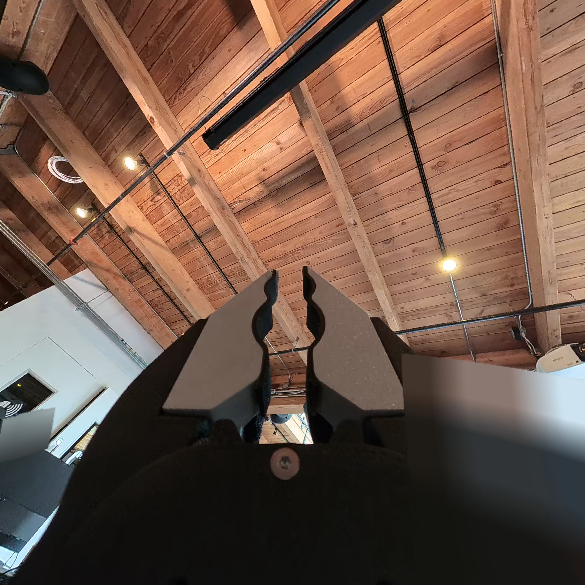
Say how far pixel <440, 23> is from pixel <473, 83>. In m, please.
My estimate is 0.417 m.

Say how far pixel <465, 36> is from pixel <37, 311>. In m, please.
My estimate is 5.483 m.

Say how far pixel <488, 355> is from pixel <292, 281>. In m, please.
My estimate is 2.340 m.

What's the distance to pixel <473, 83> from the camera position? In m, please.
Pixel <473, 83> sits about 1.658 m away.

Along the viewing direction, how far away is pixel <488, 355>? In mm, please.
It's about 2711 mm away.

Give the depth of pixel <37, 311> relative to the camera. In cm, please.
Somewhere near 351.7 cm.

